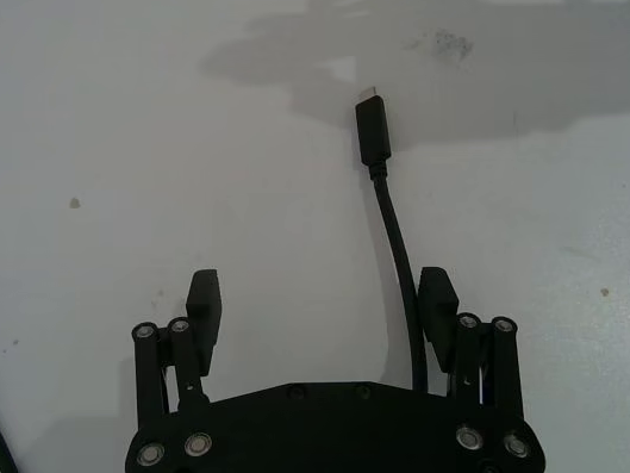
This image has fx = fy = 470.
camera range to point (x=219, y=49) ... 235 mm
tabletop (x, y) ... (x=103, y=119)
point (x=361, y=423) observed depth ... 102 mm
